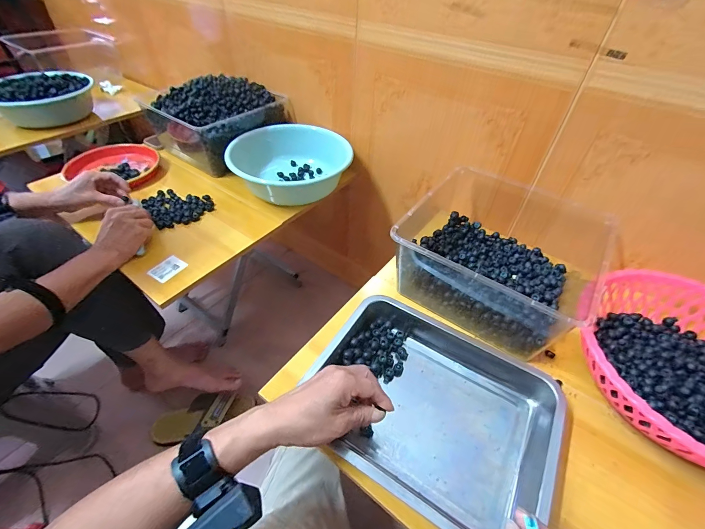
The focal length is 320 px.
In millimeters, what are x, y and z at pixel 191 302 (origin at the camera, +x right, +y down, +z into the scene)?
(-587, 139, 1182)

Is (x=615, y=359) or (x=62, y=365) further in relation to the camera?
(x=62, y=365)

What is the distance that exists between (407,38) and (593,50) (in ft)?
1.089

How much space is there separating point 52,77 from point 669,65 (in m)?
1.697

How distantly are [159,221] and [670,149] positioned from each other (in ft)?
3.113

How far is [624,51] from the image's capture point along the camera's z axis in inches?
18.76

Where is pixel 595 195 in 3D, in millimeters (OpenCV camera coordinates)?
(448, -127, 597)

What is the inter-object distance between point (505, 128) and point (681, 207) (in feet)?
1.036

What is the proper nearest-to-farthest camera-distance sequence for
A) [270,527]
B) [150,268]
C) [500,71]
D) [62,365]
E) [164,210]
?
[270,527], [500,71], [150,268], [164,210], [62,365]

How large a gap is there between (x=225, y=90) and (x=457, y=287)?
0.830 metres

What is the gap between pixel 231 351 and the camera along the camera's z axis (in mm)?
1084

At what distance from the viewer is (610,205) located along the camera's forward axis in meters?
0.590

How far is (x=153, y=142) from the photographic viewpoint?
1051mm

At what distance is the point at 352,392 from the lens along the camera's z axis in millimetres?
353

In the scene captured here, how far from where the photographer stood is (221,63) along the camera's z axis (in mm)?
1061

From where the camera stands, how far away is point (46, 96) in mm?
1061

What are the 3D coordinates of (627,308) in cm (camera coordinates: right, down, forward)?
(47.1, 7.5, 55.5)

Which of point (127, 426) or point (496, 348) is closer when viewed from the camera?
point (496, 348)

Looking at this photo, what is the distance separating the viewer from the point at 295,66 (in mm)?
891

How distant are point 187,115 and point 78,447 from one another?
885mm

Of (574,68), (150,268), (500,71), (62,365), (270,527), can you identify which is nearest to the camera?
(270,527)

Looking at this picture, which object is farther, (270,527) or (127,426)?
(127,426)

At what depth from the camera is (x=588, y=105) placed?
536mm
